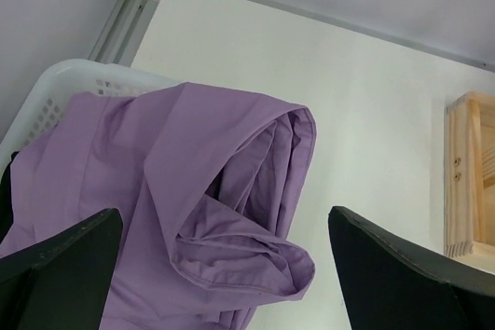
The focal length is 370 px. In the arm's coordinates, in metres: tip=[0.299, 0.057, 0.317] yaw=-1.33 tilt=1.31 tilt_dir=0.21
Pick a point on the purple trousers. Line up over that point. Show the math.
Purple trousers: at (199, 187)
Spot straight below the gripper: (204, 266)
Gap right in the picture ≈ -0.006 m
Gap up in the picture ≈ 0.046 m
Picture right, in the arm's axes = (cos(yaw), sin(yaw)) = (cos(-1.33), sin(-1.33)) = (0.238, -0.971)
Picture up, in the arm's axes = (-sin(yaw), cos(yaw)) = (0.971, 0.238)
Move = gap right × picture right + gap up × picture up = -0.006 × (0.238, -0.971) + 0.046 × (0.971, 0.238) = (0.043, 0.017) m
New position = tip + move = (0.299, 0.057) + (0.043, 0.017) = (0.342, 0.074) m
Distance to move = √(0.043² + 0.017²) = 0.046 m
Lined up before the move (within 0.02 m)? 0.046 ≥ 0.02, so no
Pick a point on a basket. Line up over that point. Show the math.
Basket: at (59, 85)
Spot straight below the gripper: (204, 266)
Gap right in the picture ≈ -0.161 m
Gap up in the picture ≈ 0.205 m
Picture right, in the arm's axes = (cos(yaw), sin(yaw)) = (cos(-1.33), sin(-1.33)) = (0.238, -0.971)
Picture up, in the arm's axes = (-sin(yaw), cos(yaw)) = (0.971, 0.238)
Move = gap right × picture right + gap up × picture up = -0.161 × (0.238, -0.971) + 0.205 × (0.971, 0.238) = (0.161, 0.205) m
New position = tip + move = (0.299, 0.057) + (0.161, 0.205) = (0.460, 0.262) m
Distance to move = √(0.161² + 0.205²) = 0.261 m
Lined up before the move (within 0.02 m)? 0.261 ≥ 0.02, so no
